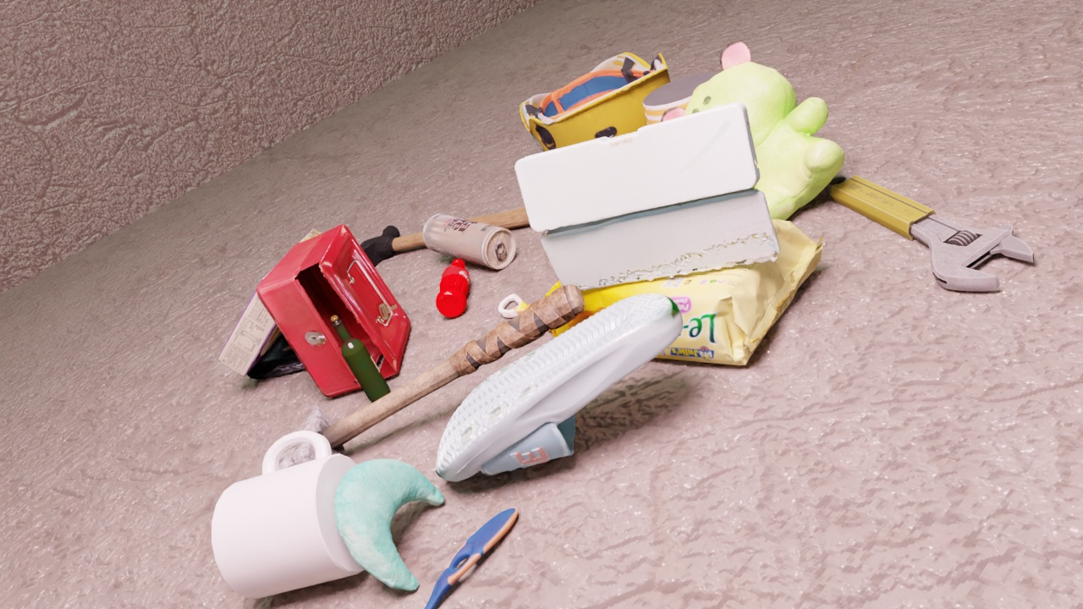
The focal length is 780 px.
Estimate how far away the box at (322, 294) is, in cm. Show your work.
Edge pixels: (296, 244), (386, 379)
True span ~ 18.2 cm
Apparent span = sqrt((386 - 296)**2 + (379 - 244)**2) = 162 px
Depth = focal length * true span / apparent span = 780 * 18.2 / 162 = 87.6 cm
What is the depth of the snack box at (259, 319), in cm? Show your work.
Edge pixels: (315, 229), (233, 371)
True span ~ 20.3 cm
Apparent span = sqrt((315 - 233)**2 + (371 - 229)**2) = 164 px
Depth = focal length * true span / apparent span = 780 * 20.3 / 164 = 96.5 cm
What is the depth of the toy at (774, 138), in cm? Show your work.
Edge pixels: (709, 78), (827, 185)
True span ~ 17.2 cm
Apparent span = sqrt((827 - 709)**2 + (185 - 78)**2) = 159 px
Depth = focal length * true span / apparent span = 780 * 17.2 / 159 = 84.4 cm
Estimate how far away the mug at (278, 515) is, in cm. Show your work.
Edge pixels: (286, 434), (286, 592)
True span ~ 12.4 cm
Apparent span = 592 - 434 = 158 px
Depth = focal length * true span / apparent span = 780 * 12.4 / 158 = 61.2 cm
